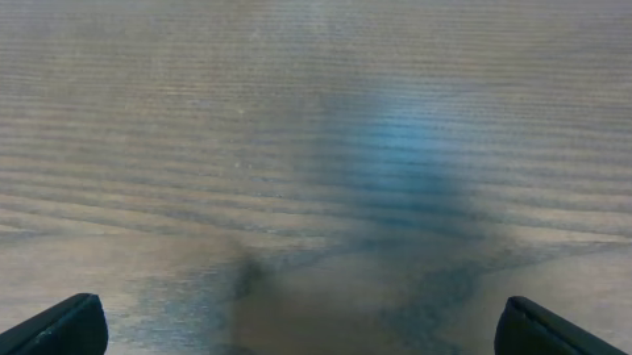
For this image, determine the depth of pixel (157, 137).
~20.6 cm
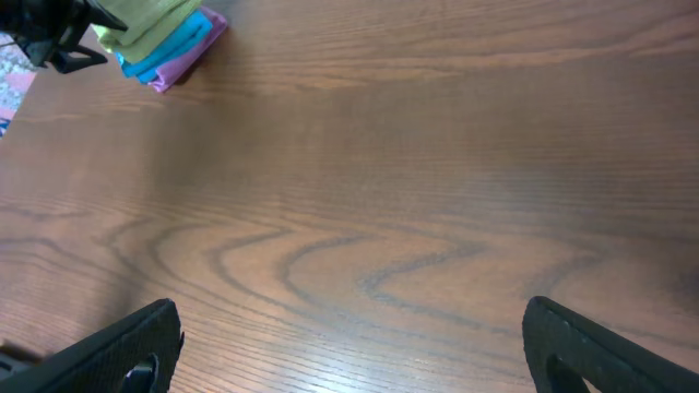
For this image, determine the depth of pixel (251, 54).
~51.3 cm
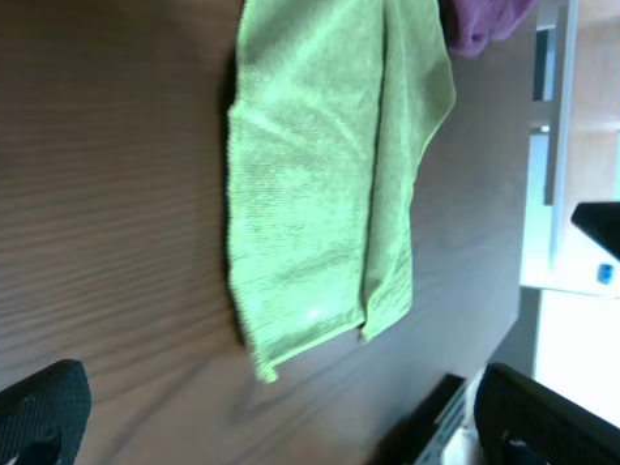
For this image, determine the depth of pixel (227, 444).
~25.6 cm
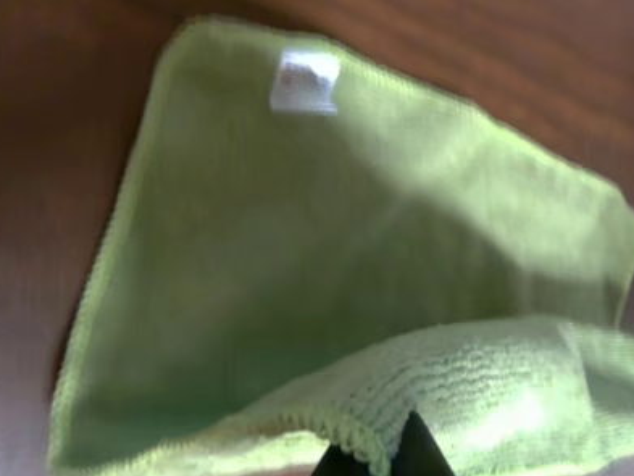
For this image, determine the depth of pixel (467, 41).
~24.1 cm
